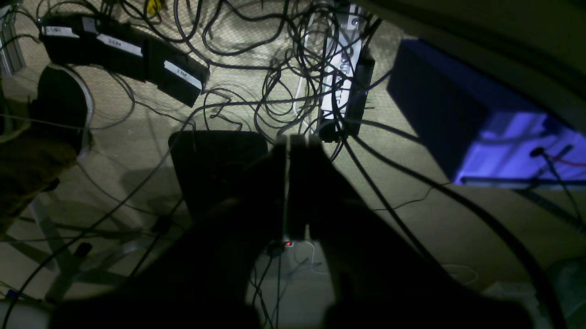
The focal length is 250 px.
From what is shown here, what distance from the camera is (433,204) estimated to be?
21.38 inches

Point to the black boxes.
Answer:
(124,59)
